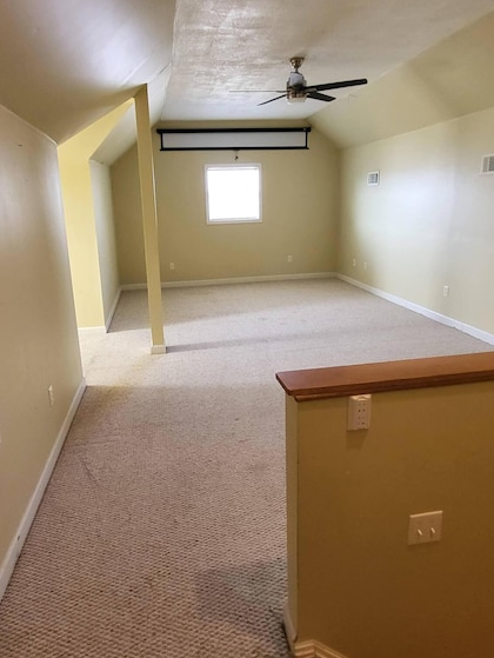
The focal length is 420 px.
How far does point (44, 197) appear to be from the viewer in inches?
94.2

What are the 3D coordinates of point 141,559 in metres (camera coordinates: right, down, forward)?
(-0.42, 0.90, 1.69)

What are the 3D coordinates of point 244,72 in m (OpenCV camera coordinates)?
(-0.04, -2.47, 3.85)

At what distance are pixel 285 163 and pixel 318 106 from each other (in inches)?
47.0

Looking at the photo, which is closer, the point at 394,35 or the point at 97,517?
the point at 97,517

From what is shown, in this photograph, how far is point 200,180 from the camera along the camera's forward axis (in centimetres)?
640

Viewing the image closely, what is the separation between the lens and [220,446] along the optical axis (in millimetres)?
2470

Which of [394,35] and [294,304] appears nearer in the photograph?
[394,35]

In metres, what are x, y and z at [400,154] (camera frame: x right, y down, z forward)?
(1.90, -2.19, 5.17)

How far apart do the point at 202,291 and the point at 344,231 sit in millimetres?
2545

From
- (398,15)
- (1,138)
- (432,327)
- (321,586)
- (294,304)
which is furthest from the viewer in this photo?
(294,304)

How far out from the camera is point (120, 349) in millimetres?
4088

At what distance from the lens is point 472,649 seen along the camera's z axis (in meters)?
1.59

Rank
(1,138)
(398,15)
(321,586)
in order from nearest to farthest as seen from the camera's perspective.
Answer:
(321,586) → (1,138) → (398,15)

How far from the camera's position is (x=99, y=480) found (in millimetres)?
2186

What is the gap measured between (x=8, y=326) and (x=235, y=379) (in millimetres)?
1908

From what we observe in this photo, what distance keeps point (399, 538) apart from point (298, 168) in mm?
6266

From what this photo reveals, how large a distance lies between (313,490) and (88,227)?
373cm

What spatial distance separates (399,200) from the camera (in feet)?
17.5

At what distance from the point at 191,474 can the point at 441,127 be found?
430cm

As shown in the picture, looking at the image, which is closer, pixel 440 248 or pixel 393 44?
pixel 393 44

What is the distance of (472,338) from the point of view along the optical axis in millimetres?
4224

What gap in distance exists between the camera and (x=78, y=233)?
13.5 ft
